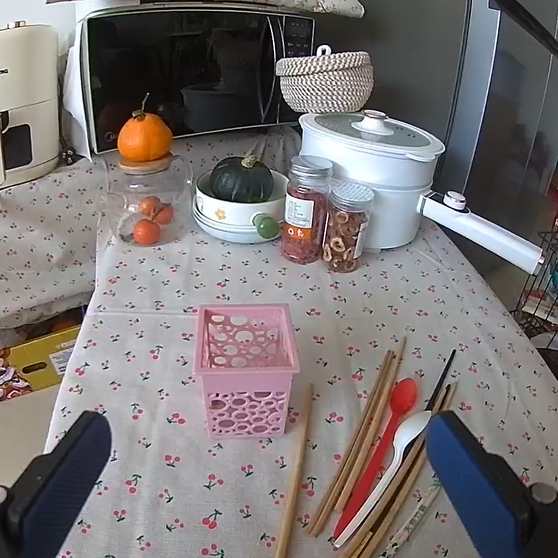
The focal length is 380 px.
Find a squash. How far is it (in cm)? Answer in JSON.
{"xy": [237, 179], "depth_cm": 53.4}
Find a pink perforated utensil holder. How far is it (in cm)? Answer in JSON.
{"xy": [257, 388], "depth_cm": 28.1}
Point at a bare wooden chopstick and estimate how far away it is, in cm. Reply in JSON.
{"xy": [325, 507], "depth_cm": 27.6}
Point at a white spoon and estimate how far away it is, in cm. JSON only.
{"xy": [413, 424], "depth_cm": 31.4}
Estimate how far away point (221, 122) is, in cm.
65.6
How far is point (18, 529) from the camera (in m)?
0.056
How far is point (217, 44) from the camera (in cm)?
54.1
